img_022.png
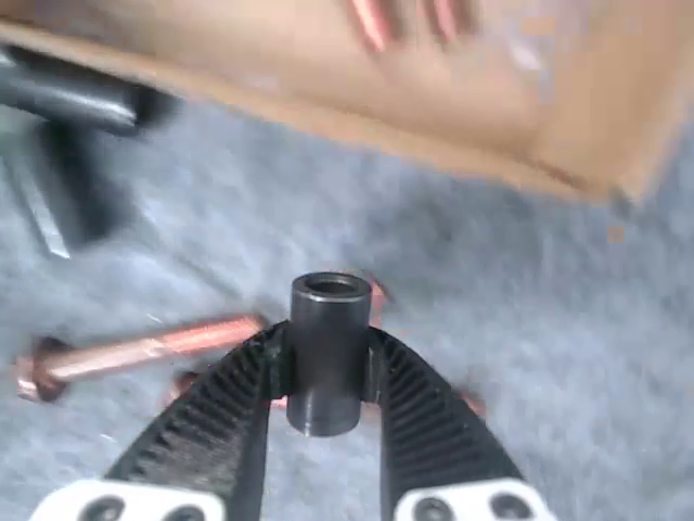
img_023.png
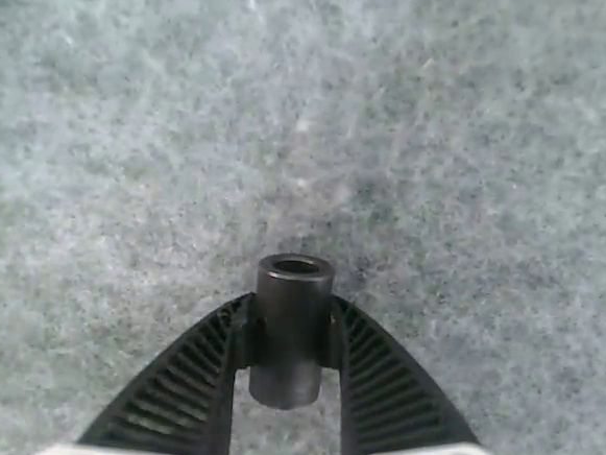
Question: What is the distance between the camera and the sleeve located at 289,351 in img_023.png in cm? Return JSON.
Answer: {"value_cm": 11.3}

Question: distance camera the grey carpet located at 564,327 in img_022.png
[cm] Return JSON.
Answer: {"value_cm": 15.3}

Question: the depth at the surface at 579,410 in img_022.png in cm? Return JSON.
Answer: {"value_cm": 16.1}

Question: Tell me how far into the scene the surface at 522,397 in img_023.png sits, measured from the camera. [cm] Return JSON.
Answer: {"value_cm": 13.5}

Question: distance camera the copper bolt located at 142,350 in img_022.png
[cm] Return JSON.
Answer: {"value_cm": 15.0}

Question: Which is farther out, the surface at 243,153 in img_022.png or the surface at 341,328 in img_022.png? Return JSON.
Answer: {"value": "surface at 243,153 in img_022.png"}

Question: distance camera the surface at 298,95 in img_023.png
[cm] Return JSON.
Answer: {"value_cm": 12.5}

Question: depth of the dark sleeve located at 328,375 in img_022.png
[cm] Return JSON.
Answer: {"value_cm": 11.2}

